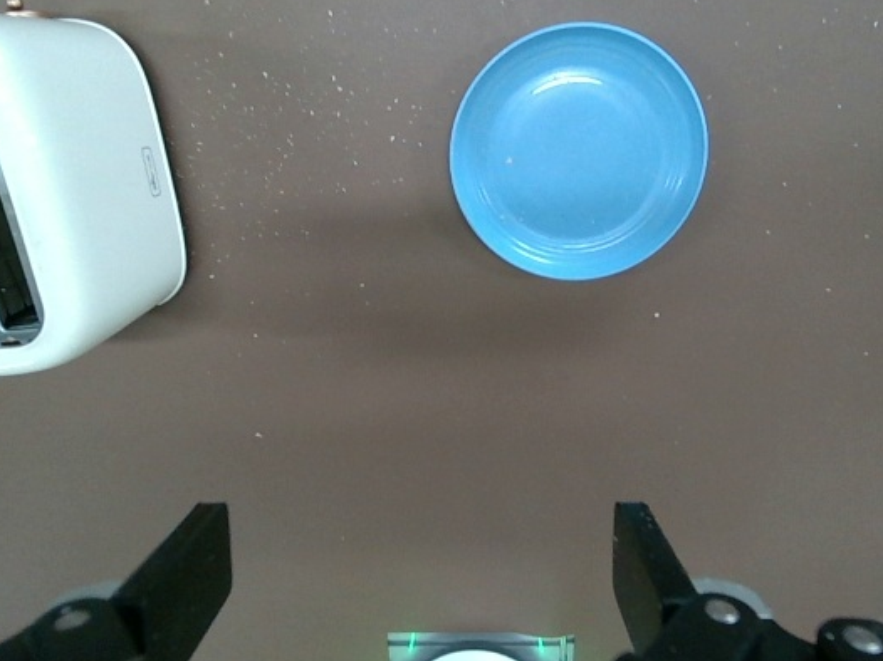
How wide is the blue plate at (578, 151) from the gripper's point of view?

19.7 centimetres

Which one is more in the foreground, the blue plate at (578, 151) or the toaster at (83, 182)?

The toaster

